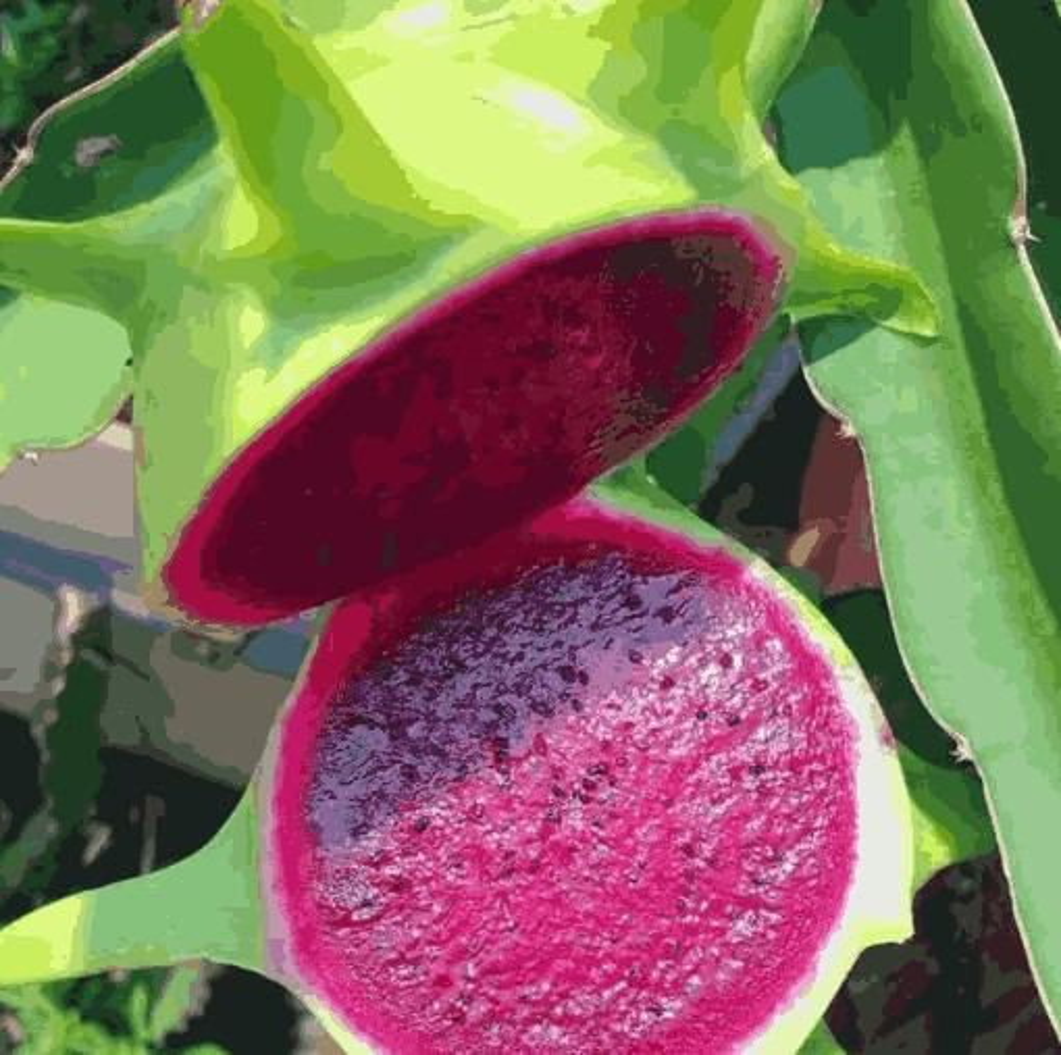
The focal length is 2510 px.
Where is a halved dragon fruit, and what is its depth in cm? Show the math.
Position in the image: (477, 413)
Edges: (169, 596), (768, 246)
Size in pixels = √((768 - 169)² + (596 - 246)²) = 694 px
Real size ≈ 7.8 cm
Depth = focal length × real size / size in pixels = 2510 × 7.8 / 694 = 28.2 cm
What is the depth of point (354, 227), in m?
0.235
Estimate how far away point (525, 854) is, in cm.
31.6
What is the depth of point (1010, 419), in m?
0.297
